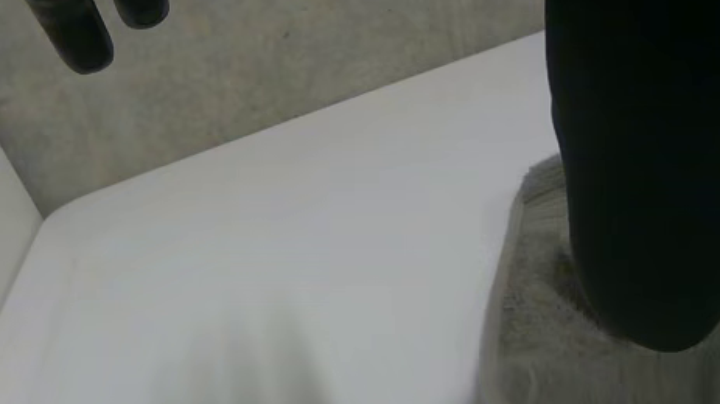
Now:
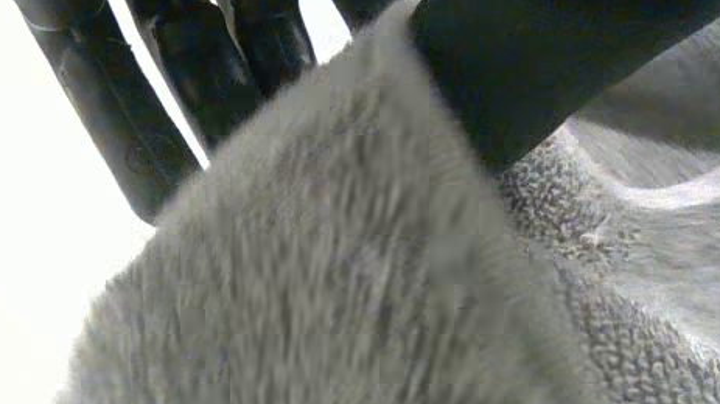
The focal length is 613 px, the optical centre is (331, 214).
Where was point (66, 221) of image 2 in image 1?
[412, 113]
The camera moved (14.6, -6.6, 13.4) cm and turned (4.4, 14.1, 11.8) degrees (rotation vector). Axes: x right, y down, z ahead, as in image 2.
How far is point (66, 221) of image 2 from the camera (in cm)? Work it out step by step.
In image 1: (412, 113)
Lens distortion: small
Corrected for the turn = (412, 113) rotated by (-4.4, -14.1, -11.8) degrees = (244, 162)
Shift in x = 244 − 66 = 178 px
Pixels from centre = 244 − 331 = -87 px
Depth = (focal length × move right − pixels from centre × move ahead) / shift = (613 × 14.6 − (-87) × 13.4) / 178 = (8949.8 − (-1165.8)) / 178 = 10115.6 / 178 = 56.8 cm
